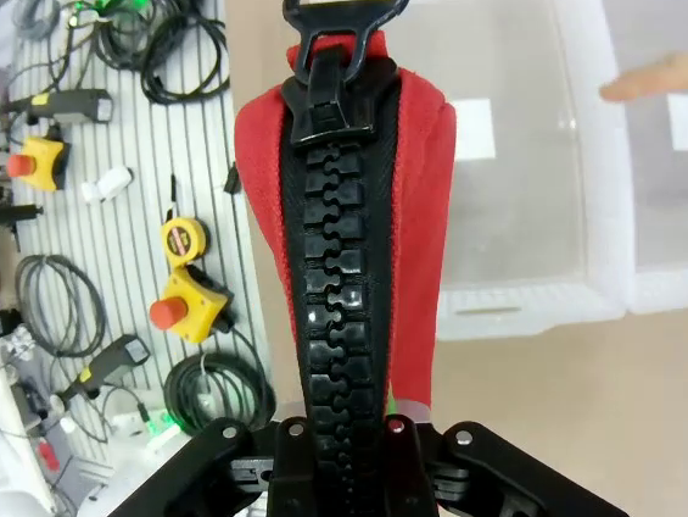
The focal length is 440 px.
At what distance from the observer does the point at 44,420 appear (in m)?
0.753

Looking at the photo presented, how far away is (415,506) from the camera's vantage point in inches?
3.23

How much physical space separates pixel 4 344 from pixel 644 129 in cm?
102.2

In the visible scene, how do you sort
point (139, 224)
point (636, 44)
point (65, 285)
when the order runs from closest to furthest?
point (636, 44), point (139, 224), point (65, 285)

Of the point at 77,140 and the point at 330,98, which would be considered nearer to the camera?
the point at 330,98

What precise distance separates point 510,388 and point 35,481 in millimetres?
908

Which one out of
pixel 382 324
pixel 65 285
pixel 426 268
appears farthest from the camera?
pixel 65 285

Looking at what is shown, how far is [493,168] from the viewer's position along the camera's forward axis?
358mm

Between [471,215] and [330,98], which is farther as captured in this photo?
[471,215]

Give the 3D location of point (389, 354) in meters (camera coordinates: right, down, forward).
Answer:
(0.010, 0.022, 0.099)

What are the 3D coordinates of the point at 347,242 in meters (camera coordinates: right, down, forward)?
(0.001, -0.004, 0.095)

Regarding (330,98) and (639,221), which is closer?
(330,98)

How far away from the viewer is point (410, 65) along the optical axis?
0.359 m

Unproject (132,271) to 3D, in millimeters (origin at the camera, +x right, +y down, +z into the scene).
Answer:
(-327, 20, 632)

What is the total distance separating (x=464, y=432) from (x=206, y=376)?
0.562 metres

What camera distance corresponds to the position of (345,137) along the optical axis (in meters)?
0.098

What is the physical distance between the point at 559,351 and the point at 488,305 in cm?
10.1

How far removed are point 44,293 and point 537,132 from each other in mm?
821

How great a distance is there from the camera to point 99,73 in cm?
59.1

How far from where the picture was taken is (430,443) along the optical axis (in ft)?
0.361

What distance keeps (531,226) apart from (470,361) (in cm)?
13.5

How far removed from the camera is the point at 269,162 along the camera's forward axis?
0.107 m

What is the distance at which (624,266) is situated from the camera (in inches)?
11.06
